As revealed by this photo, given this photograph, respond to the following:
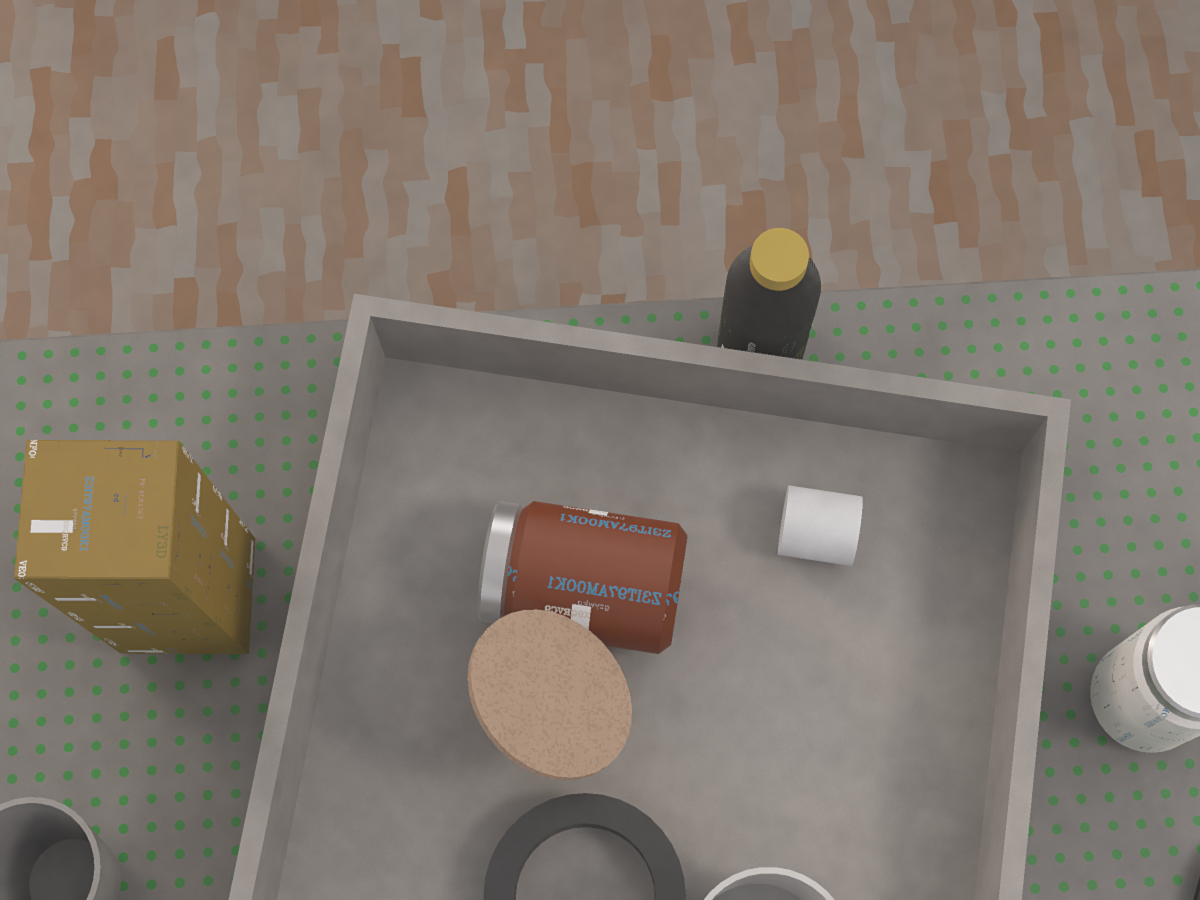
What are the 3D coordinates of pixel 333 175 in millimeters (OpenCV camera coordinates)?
(-299, -307, 2184)

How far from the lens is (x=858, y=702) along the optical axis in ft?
3.590

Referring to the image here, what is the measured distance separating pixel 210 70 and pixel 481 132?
320 mm

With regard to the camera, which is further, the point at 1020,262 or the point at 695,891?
the point at 1020,262

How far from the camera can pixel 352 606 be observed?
1.112m

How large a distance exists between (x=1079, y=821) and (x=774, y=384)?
11.60 inches

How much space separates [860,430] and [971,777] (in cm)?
20.8

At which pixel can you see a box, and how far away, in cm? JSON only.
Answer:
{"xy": [135, 546], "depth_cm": 91.7}

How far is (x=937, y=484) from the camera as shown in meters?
1.128

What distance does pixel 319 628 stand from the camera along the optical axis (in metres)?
1.073

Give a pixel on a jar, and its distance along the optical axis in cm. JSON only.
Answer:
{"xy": [585, 571], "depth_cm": 104.2}

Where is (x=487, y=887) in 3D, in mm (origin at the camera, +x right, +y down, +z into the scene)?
(-60, 235, 1045)

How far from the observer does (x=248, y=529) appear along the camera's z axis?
1105 millimetres

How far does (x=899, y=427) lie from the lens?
1.125 metres

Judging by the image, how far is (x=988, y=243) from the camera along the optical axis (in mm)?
2153

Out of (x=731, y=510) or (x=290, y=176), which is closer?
(x=731, y=510)

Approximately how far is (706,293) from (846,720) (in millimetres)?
1098

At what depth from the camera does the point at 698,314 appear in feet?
3.811
